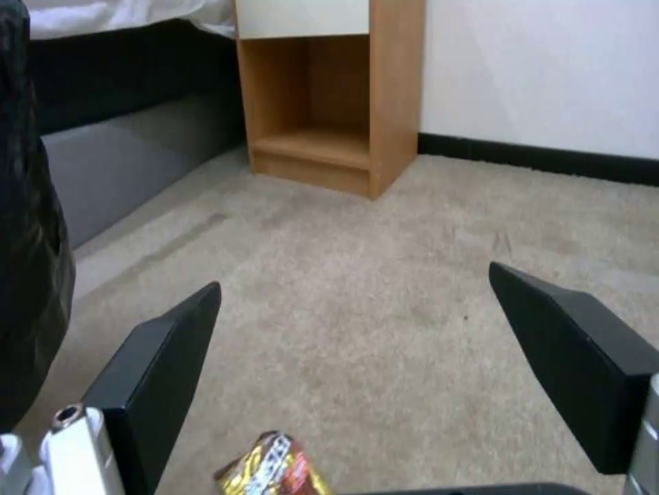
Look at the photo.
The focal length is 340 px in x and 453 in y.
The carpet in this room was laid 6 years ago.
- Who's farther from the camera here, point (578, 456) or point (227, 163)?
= point (227, 163)
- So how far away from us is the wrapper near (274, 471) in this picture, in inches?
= 12.7
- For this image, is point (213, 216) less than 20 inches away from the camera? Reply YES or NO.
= NO
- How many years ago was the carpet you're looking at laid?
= The carpet was laid 6 years ago.
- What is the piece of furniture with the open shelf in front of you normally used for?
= It is normally used for storing things and keeping them within reach.
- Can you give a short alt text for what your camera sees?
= A robot gripper's view of a bedroom's beige carpet, with a shiny wrapper in front and a wooden cabinet behind.
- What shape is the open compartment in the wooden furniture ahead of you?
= Roughly rectangular
